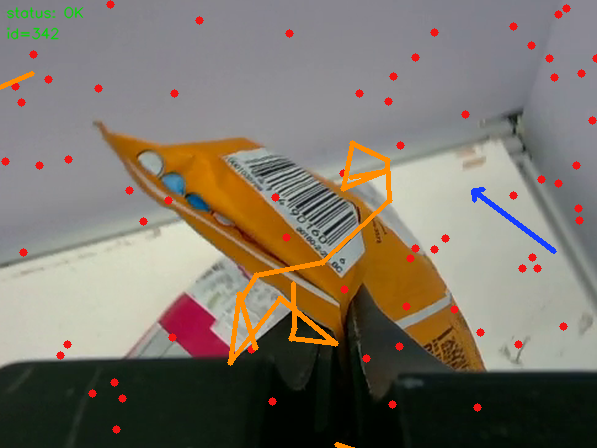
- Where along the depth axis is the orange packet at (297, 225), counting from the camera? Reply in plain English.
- The range from the camera to the orange packet at (297, 225) is 4.2 in.
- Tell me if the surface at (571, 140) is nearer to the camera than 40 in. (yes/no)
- yes
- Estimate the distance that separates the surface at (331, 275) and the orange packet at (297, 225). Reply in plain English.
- In the real scene, the surface at (331, 275) and the orange packet at (297, 225) are separated by 0.5 in, point to point.
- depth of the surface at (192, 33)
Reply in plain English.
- The distance between the lens and the surface at (192, 33) is 17.4 in.
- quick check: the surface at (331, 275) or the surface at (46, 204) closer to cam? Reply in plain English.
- Of the surface at (46, 204) and the surface at (331, 275), the one nearer the lens is the surface at (331, 275).
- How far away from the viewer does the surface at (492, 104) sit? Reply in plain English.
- Measured from the camera, the surface at (492, 104) is 23.6 in away.
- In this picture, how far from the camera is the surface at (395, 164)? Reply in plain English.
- The camera is separated from the surface at (395, 164) by 23.8 in.
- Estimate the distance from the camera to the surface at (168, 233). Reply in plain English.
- The surface at (168, 233) has a depth from the camera of 23.7 in.
